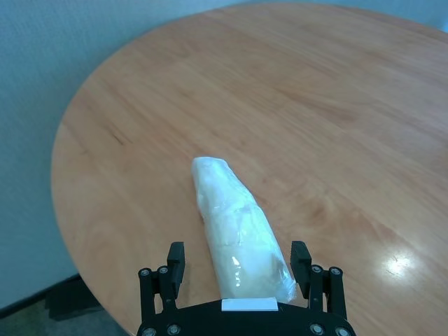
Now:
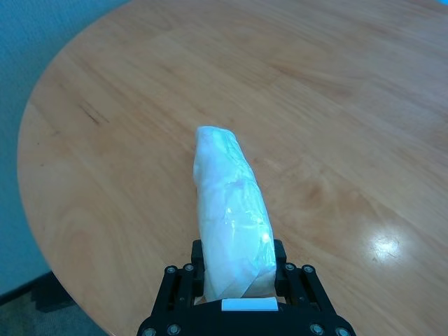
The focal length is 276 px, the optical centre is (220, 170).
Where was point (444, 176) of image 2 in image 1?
[442, 198]
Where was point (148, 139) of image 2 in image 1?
[166, 159]
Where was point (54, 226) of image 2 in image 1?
[83, 236]
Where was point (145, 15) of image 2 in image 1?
[165, 43]
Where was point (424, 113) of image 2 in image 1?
[424, 138]
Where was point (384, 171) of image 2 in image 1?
[385, 193]
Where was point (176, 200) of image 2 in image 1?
[192, 216]
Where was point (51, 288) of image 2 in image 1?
[64, 296]
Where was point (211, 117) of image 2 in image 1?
[224, 139]
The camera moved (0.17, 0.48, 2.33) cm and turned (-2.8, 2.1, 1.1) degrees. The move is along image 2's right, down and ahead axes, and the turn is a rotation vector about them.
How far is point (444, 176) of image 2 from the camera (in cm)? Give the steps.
Same point in image 1: (442, 198)
Lens distortion: small
Without the rotation = (442, 198) rotated by (2.8, -2.1, -1.1) degrees = (425, 180)
Shift in x = 425 - 444 = -19 px
Pixels from centre = 425 - 220 = 205 px
Depth = (focal length * move right - pixels from centre * move ahead) / shift = (276 * 0.17 - 205 * 2.33) / (-19) = (46.92 - 477.65) / (-19) = -430.73 / (-19) = 22.7 cm
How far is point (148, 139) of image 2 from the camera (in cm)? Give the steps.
Same point in image 1: (166, 159)
Lens distortion: small
Without the rotation = (166, 159) rotated by (2.8, -2.1, -1.1) degrees = (155, 146)
Shift in x = 155 - 148 = 7 px, too small to triangulate
Estimated depth ~ 25.5 cm
